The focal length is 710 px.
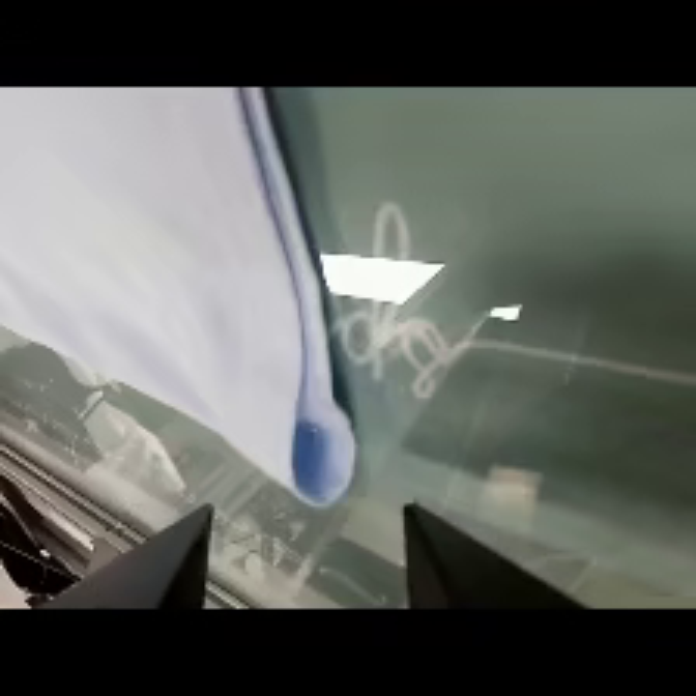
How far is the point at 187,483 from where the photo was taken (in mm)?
336

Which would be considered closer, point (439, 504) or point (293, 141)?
point (293, 141)

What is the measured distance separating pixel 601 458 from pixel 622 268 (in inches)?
1.80

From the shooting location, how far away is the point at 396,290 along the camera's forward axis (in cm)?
15.1

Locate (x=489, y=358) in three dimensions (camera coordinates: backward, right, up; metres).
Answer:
(-0.145, 0.038, 0.006)

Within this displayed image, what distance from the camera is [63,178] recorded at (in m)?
0.217

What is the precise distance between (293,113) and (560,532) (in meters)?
0.111

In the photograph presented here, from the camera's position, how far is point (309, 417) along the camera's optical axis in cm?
20.6

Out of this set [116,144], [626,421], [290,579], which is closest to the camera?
[626,421]

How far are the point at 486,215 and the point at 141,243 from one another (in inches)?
4.70

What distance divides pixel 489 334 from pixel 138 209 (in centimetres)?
10.9

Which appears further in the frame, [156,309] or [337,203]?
[156,309]

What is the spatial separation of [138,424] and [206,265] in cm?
14.9

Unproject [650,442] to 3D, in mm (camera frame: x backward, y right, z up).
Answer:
(-131, 64, -10)

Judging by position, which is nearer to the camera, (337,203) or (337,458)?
(337,203)

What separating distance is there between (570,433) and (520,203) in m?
0.051

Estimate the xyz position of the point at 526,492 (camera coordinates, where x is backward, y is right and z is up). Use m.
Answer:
(-0.166, 0.052, -0.025)

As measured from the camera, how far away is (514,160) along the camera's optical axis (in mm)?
113

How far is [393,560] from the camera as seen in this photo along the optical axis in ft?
0.792

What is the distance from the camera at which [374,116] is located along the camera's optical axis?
126mm

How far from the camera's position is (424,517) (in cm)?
18.3

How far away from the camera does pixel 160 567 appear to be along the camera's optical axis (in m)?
0.150

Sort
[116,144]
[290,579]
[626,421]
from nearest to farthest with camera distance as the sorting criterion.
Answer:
[626,421] < [116,144] < [290,579]
